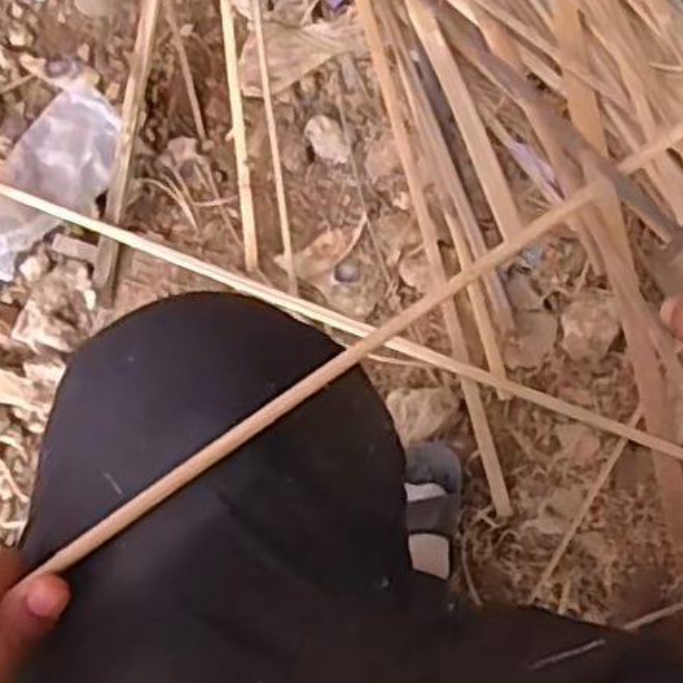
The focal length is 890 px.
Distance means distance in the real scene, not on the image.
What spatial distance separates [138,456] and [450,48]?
0.584m

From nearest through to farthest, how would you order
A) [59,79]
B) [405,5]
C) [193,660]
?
[193,660], [405,5], [59,79]

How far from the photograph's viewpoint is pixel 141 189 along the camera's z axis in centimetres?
94.1

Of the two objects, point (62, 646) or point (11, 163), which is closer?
point (62, 646)

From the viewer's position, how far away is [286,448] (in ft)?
1.359

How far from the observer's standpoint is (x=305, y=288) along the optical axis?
86.9cm

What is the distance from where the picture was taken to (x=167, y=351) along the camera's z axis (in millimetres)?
451

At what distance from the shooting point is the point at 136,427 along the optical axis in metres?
0.448

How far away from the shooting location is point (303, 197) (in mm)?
912

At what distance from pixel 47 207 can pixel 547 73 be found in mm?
511

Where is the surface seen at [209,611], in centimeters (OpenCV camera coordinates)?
(-5.7, 11.8, 39.6)

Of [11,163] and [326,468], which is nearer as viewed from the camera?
[326,468]

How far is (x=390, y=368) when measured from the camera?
83.9 centimetres

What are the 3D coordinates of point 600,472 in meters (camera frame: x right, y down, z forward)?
(0.227, 0.115, 0.757)

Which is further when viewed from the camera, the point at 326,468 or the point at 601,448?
the point at 601,448

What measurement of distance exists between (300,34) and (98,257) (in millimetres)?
311

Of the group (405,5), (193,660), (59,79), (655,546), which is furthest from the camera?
(59,79)

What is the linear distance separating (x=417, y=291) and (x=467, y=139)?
0.514ft

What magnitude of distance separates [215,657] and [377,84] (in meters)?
0.661

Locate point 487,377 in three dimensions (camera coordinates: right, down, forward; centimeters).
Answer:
(13.3, 3.3, 80.1)

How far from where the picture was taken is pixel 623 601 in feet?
2.411

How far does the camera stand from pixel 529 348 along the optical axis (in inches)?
31.87

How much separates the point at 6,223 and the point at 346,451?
605 millimetres
